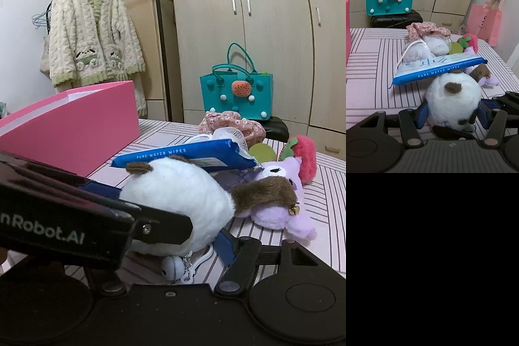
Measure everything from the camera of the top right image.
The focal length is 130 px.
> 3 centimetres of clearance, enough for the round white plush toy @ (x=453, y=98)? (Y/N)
N.
